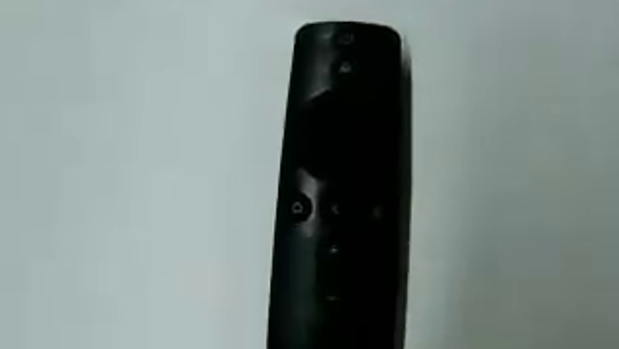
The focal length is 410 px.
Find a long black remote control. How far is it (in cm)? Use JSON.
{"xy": [337, 273], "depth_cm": 10.7}
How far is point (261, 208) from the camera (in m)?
0.134
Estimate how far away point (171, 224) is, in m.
0.134
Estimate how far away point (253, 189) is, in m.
0.135
